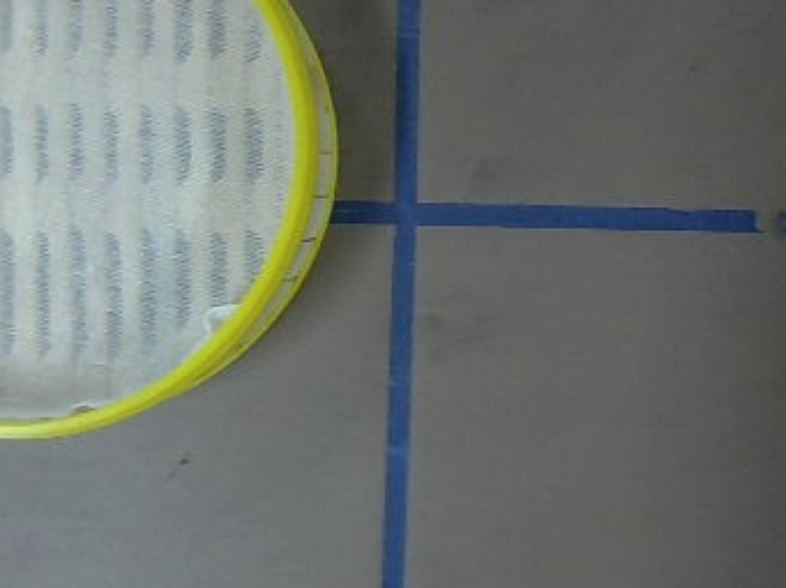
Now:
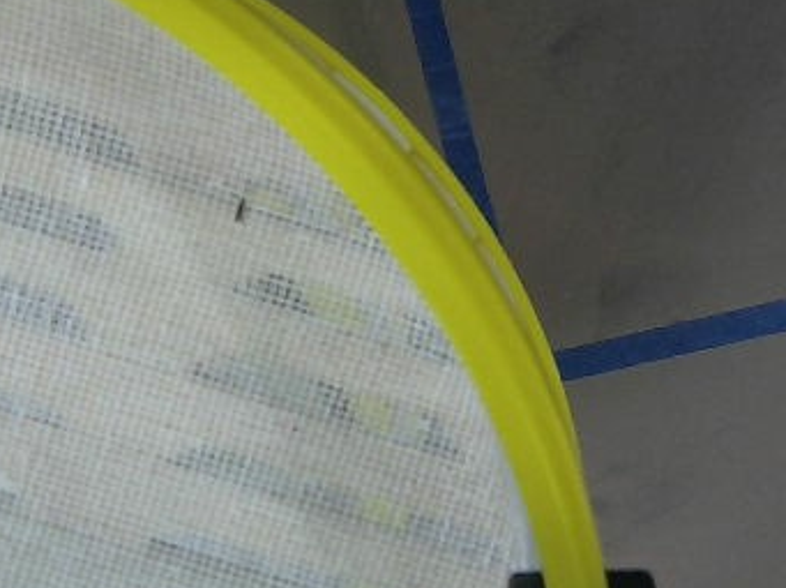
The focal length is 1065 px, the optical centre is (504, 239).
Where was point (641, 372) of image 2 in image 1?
[490, 232]
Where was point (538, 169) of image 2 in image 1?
[456, 72]
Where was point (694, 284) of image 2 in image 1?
[541, 180]
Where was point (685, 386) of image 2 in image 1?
[517, 249]
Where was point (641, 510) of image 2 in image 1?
[465, 331]
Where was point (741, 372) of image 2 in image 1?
[557, 249]
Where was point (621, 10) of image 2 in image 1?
out of view
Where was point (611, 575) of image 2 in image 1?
on the gripper
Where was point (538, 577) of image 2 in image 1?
on the gripper
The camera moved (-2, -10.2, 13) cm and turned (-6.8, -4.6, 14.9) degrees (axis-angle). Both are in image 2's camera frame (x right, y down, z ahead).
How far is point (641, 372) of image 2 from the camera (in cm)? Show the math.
Match in image 1: (490, 232)
Lens distortion: small
With the camera's turn undone = (490, 232) rotated by (6.8, 4.6, -14.9) degrees = (557, 99)
Shift in y = 99 - 372 = -273 px
Pixels from centre = 99 - 239 = -140 px
Depth = (focal length * move down - pixels from centre * move ahead) / shift = (1065 * (-10.2) - (-140) * 13) / (-273) = (-10863 - (-1820)) / (-273) = -9043 / (-273) = 33.1 cm
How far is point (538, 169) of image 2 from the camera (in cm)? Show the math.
Match in image 1: (456, 72)
Lens distortion: small
With the camera's turn undone = (456, 72) rotated by (6.8, 4.6, -14.9) degrees = (482, -51)
Shift in y = -51 - 169 = -220 px
Pixels from centre = -51 - 239 = -290 px
Depth = (focal length * move down - pixels from centre * move ahead) / shift = (1065 * (-10.2) - (-290) * 13) / (-220) = (-10863 - (-3770)) / (-220) = -7093 / (-220) = 32.2 cm
